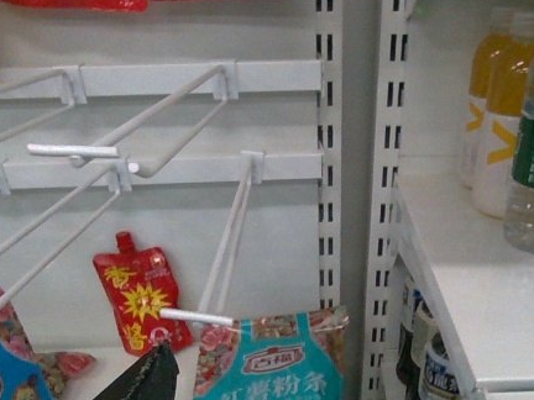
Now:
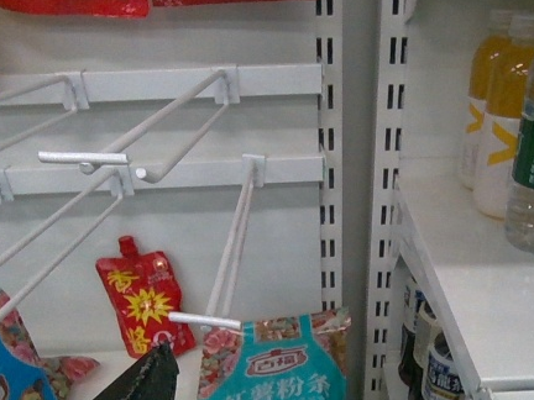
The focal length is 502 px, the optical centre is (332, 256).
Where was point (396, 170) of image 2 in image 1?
[395, 169]
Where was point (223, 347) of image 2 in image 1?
[220, 344]
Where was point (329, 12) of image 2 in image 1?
[329, 8]
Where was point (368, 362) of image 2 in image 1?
[366, 361]
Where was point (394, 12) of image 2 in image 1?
[395, 9]
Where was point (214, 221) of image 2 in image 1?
[212, 218]
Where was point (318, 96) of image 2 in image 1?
[317, 93]
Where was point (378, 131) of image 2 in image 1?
[378, 129]
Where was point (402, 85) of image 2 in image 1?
[402, 83]
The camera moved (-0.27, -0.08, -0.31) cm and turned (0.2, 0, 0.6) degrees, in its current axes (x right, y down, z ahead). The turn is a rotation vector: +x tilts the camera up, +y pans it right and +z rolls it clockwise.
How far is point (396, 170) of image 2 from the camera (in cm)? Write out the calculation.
Match in image 1: (395, 169)
Lens distortion: small
With the camera's turn undone = (395, 169) rotated by (-0.2, 0, -0.6) degrees = (394, 170)
Disparity in x = 394 - 396 = -2 px, too small to triangulate
Depth: about 59.9 cm
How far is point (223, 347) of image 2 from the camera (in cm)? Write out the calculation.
Match in image 1: (220, 344)
Lens distortion: small
With the camera's turn undone = (220, 344) rotated by (-0.2, 0, -0.6) degrees = (221, 347)
Disparity in x = 221 - 223 = -2 px, too small to triangulate
Depth: about 65.3 cm
